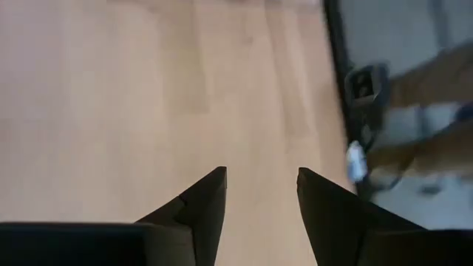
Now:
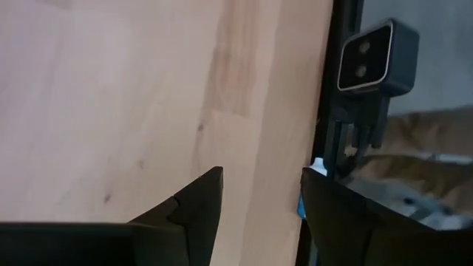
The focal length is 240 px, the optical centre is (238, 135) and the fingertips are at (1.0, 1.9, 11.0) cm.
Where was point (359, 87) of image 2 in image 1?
[364, 99]
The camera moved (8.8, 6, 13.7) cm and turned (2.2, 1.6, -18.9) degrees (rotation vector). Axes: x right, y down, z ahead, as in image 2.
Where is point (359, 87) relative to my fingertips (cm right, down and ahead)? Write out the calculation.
Same point in image 1: (364, 99)
Lens distortion: small
Corrected for the turn = (364, 99) rotated by (-2.2, -1.6, 18.9) degrees = (359, 150)
Shift in y = 150 - 87 = 63 px
Pixels from centre = 150 - 135 = 15 px
Depth = (focal length * move down - pixels from centre * move ahead) / shift = (240 * 6 - 15 * 13.7) / 63 = (1440 - 205.5) / 63 = 1234.5 / 63 = 19.6 cm
Right of the camera = (x - centre x) * depth / focal length = (359 - 238) * 19.6 / 240 = 9.9 cm
Down from the camera = (y - centre y) * depth / focal length = (87 - 135) * 19.6 / 240 = -3.9 cm
From the fingertips = (right, down, depth) - fingertips = (9.9, -3.9, 19.6) - (1.0, 1.9, 11.0) = (8.9, -5.8, 8.6) cm
Between the fingers? no
